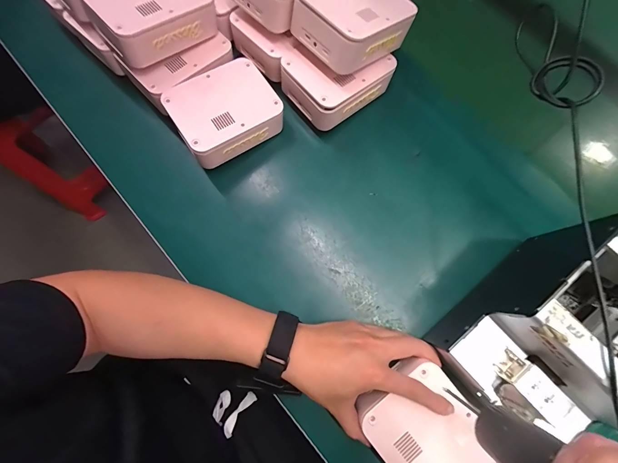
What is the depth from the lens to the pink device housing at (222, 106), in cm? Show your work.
Edge pixels: (181, 136), (272, 87)
Actual size across the view ≈ 13.4 cm
Size in the image = √((272 - 181)² + (136 - 87)²) = 103 px
Focal length ≈ 310 px
Distance from the camera = focal length × actual size / size in the image = 310 × 13.4 / 103 = 40.3 cm
